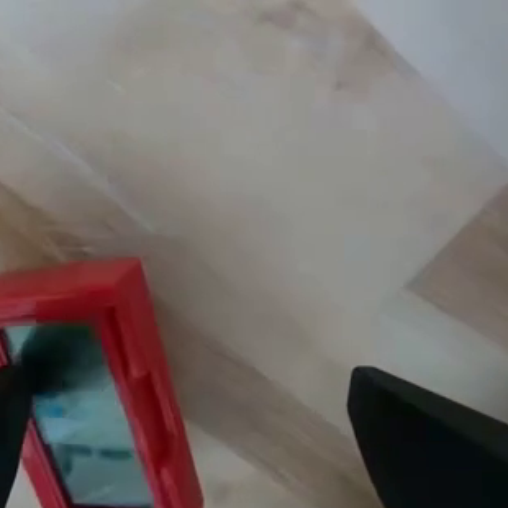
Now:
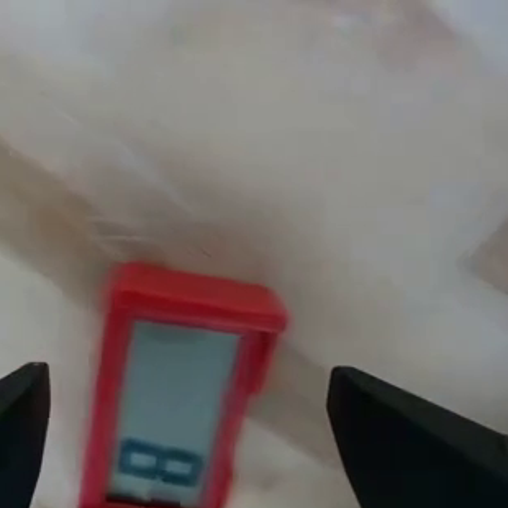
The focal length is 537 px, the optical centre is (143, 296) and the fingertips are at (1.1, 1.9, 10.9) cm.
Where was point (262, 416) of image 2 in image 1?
[204, 422]
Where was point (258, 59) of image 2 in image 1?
[213, 75]
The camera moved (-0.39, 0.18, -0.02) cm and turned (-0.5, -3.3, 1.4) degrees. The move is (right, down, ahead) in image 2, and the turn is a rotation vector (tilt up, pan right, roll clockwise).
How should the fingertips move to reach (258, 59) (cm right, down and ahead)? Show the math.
In image 1: (213, 75)
Lens distortion: small
Corrected for the turn = (213, 75) rotated by (0.5, 3.3, -1.4) degrees = (239, 65)
Parallax in x = 239 - 258 = -19 px
Pixels from centre = 239 - 143 = 96 px
Depth = (focal length * move right - pixels from centre * move ahead) / parallax = (537 * (-0.39) - 96 * (-0.02)) / (-19) = (-209.43 - (-1.92)) / (-19) = -207.51 / (-19) = 10.9 cm
Right of the camera = (x - centre x) * depth / focal length = (258 - 143) * 10.9 / 537 = 2.3 cm
Down from the camera = (y - centre y) * depth / focal length = (59 - 296) * 10.9 / 537 = -4.8 cm
From the fingertips = (right, down, depth) - fingertips = (2.3, -4.8, 10.9) - (1.1, 1.9, 10.9) = (1.2, -6.7, 0.0) cm
If I closed now, would that point be between the fingertips? no
